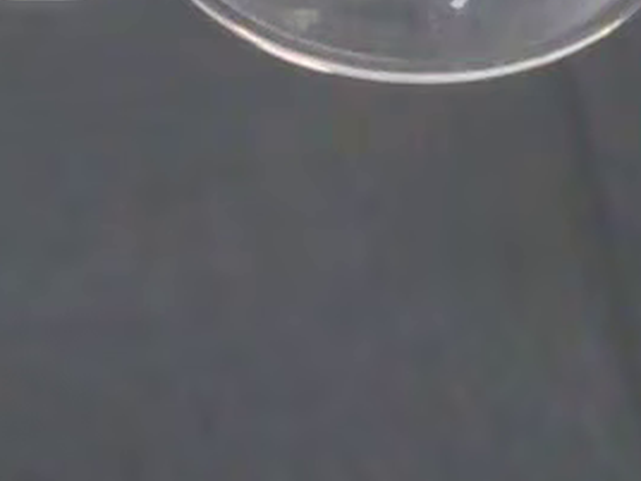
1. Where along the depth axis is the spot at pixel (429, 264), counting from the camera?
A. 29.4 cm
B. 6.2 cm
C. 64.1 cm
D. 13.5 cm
A. 29.4 cm
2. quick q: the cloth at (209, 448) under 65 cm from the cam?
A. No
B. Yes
B. Yes
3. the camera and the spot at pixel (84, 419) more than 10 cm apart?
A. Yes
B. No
A. Yes
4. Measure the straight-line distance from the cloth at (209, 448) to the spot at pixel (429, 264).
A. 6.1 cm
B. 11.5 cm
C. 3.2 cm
A. 6.1 cm
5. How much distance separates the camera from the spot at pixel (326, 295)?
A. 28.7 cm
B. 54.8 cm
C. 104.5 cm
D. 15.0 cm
A. 28.7 cm
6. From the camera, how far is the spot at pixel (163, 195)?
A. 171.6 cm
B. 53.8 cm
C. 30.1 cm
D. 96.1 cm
C. 30.1 cm
